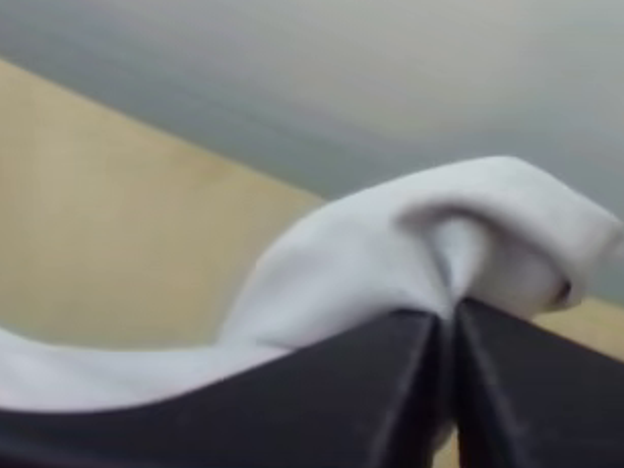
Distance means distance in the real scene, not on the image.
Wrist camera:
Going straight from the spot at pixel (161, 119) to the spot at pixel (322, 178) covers 17.7 centimetres.
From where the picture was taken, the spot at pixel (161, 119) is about 67.5 centimetres away.
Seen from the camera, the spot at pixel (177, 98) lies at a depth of 64.5 centimetres.
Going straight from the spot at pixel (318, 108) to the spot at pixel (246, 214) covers 16.7 centimetres.
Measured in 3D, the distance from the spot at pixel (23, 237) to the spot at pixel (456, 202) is 36.8 centimetres.
